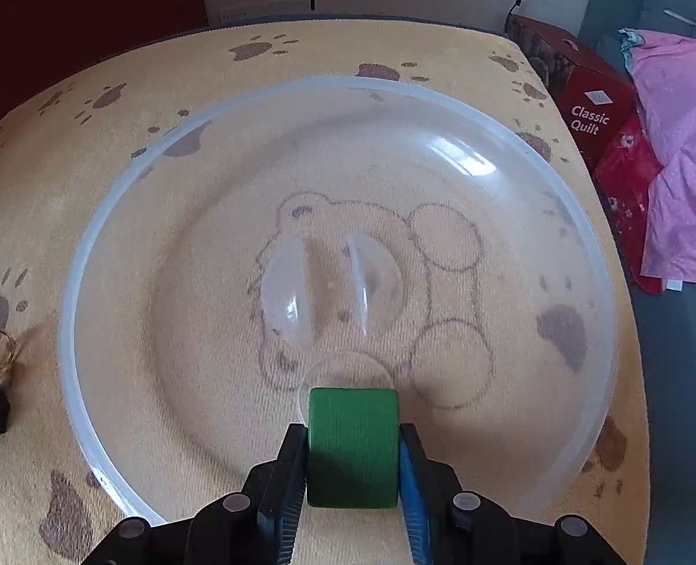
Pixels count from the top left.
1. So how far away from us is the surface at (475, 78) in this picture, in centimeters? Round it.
Maybe 25 centimeters.
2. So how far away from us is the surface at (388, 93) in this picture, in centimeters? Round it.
Maybe 22 centimeters.
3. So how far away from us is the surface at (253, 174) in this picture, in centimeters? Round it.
Maybe 19 centimeters.
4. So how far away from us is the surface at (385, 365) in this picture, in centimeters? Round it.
Maybe 14 centimeters.
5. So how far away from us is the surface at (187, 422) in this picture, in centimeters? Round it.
Maybe 13 centimeters.
